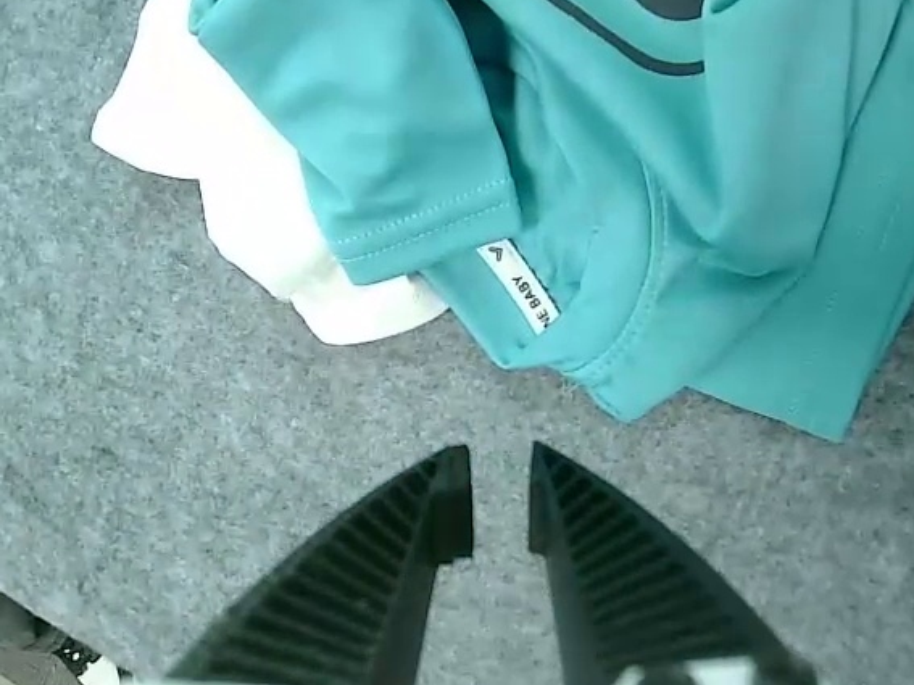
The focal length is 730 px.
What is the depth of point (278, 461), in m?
0.27
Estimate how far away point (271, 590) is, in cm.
9.3
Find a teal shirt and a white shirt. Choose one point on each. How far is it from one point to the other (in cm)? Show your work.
Teal shirt: at (726, 199), depth ≈ 19.7 cm
White shirt: at (210, 149), depth ≈ 22.8 cm
Gap across the image ≈ 15.4 cm
Depth gap = 22.8 - 19.7 = 3.1 cm
Distance = √(gap across the image² + depth gap²) = √(15.4² + 3.1²) = 15.7 cm
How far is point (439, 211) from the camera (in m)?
0.22
